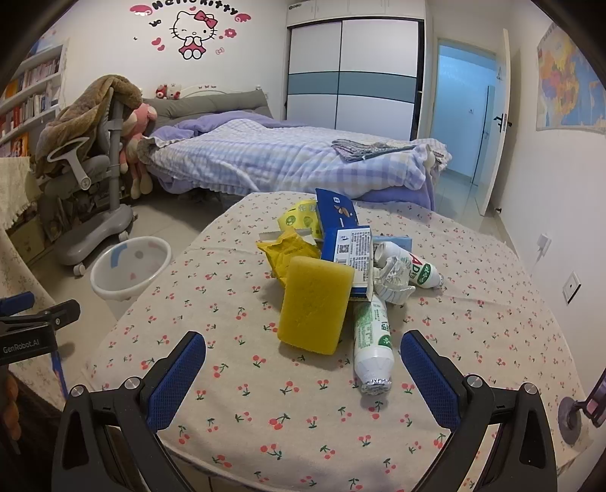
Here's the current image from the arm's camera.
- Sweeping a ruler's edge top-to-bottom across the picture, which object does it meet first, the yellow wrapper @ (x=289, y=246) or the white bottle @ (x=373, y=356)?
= the yellow wrapper
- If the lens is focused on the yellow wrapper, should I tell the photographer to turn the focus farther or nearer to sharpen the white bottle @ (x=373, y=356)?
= nearer
